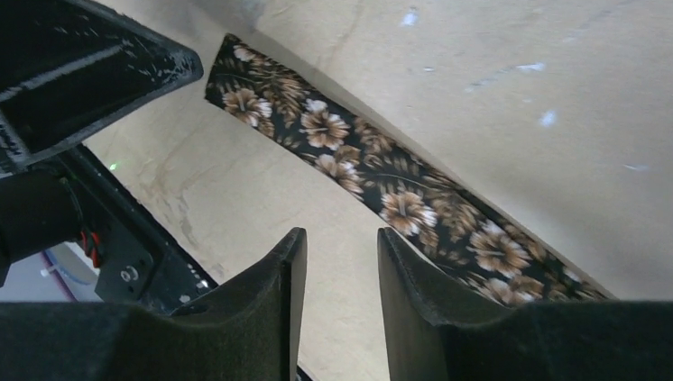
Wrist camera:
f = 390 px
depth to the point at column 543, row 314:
3.3 cm.
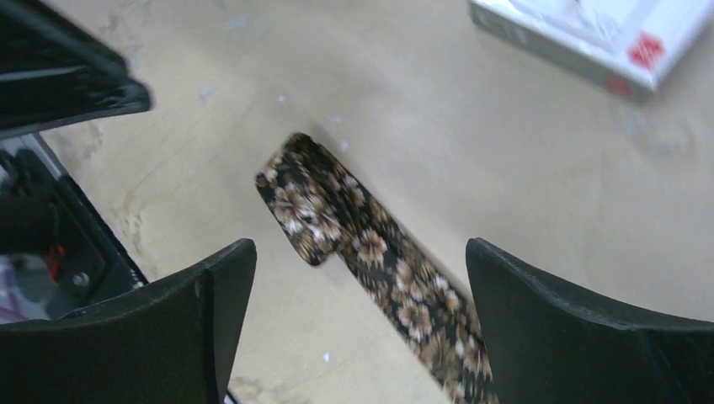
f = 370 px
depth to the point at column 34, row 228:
36.8 cm.
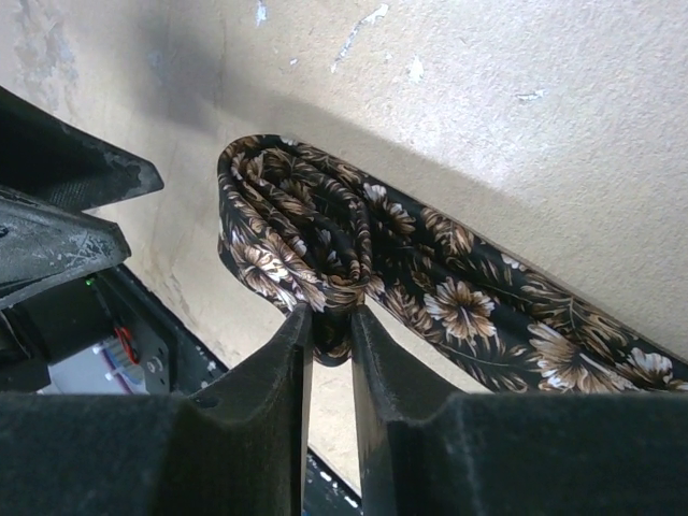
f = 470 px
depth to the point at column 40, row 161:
19.1 cm.
